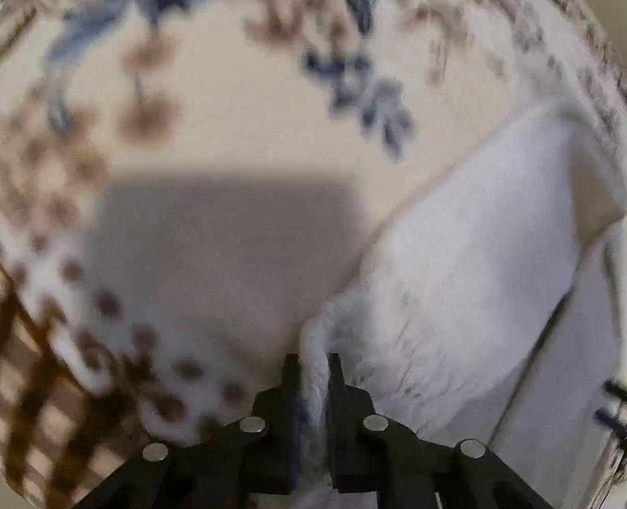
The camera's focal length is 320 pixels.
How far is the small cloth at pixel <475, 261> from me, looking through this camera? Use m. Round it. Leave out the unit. 0.15
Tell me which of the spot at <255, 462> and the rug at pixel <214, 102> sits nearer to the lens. spot at <255, 462>
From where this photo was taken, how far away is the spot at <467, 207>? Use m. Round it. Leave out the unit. 0.15
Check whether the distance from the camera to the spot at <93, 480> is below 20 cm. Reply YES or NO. YES
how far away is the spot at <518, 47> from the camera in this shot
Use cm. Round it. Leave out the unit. 20
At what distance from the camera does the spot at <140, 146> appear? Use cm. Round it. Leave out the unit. 10
